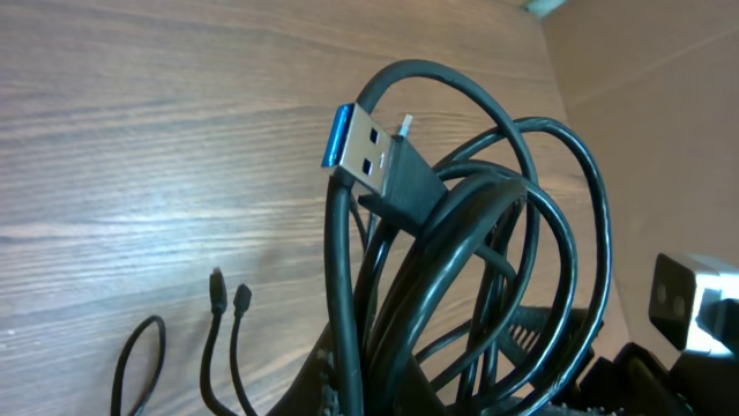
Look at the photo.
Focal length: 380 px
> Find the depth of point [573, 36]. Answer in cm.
around 78.9 centimetres
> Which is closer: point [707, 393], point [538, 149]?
point [707, 393]
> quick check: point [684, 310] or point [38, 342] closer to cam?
point [684, 310]
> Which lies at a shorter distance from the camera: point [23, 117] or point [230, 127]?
point [23, 117]
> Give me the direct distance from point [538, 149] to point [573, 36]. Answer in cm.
around 28.1 centimetres
